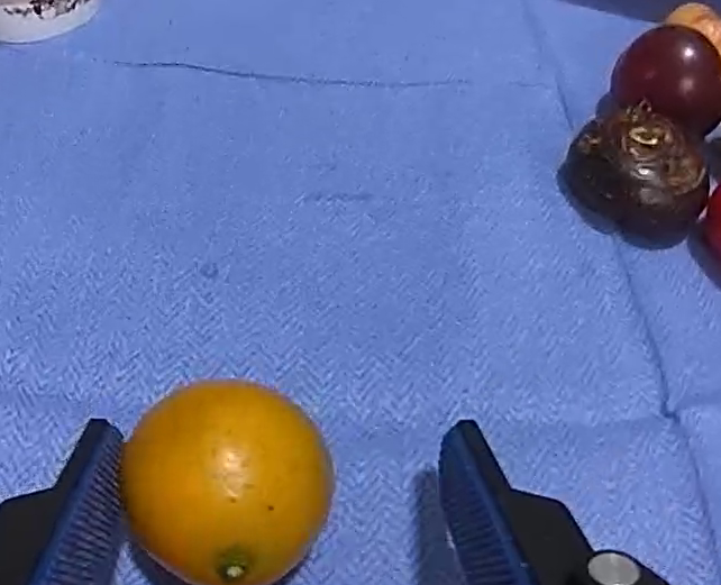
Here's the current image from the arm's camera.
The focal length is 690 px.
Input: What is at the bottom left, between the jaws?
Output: It is a round yellow-orange citrus fruit.
Input: How much farther away does the spot at pixel column 419, row 552 sit than the small yellow-orange citrus at column 228, row 484? Measure in m. Leave out the unit.
Output: 0.036
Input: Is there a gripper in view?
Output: Yes, two gripper jaws are visible.
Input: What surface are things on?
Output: They are on a blue cloth with a woven zigzag pattern.
